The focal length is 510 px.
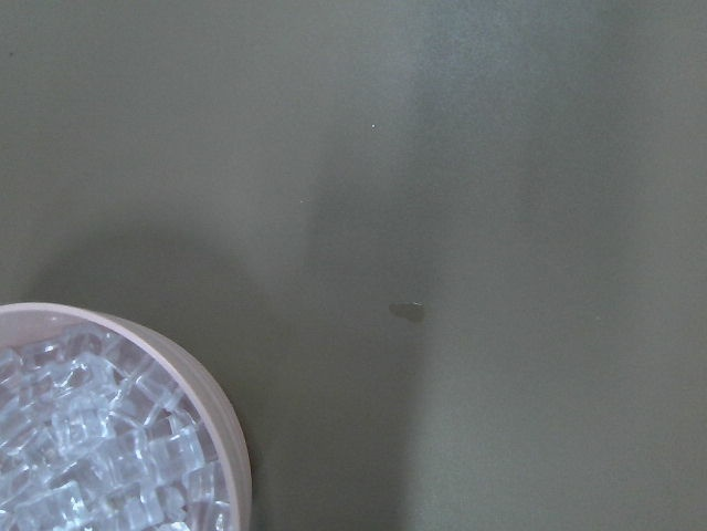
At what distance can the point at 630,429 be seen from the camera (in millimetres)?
293

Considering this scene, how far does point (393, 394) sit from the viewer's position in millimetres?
311

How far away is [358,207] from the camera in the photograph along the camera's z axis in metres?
0.318

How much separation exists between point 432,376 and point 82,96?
0.973 feet

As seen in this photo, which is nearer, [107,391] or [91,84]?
[107,391]

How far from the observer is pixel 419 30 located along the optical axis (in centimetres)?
31.6

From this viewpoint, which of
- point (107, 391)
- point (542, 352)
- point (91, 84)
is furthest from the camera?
point (91, 84)

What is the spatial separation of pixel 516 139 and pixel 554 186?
0.035 m

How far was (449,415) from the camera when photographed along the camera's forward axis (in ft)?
1.006

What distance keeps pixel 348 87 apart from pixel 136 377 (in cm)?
21.1

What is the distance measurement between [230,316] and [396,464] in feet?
0.451

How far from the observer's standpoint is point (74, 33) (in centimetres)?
34.8

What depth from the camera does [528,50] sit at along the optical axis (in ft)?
1.006

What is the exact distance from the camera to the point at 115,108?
13.47 inches

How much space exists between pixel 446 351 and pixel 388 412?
2.03 inches

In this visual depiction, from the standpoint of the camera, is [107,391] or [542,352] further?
[542,352]

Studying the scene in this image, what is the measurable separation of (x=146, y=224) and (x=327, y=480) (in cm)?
20.1

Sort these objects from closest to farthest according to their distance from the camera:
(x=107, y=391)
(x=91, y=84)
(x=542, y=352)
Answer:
(x=107, y=391) < (x=542, y=352) < (x=91, y=84)

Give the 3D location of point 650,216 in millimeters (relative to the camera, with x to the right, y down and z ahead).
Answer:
(170, -27, 294)

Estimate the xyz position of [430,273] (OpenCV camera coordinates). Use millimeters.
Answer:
(46, 6, 311)

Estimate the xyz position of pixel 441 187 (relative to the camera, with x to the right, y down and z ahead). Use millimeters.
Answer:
(53, -46, 311)

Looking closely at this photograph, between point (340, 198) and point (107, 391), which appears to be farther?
point (340, 198)

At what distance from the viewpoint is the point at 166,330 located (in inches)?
13.09
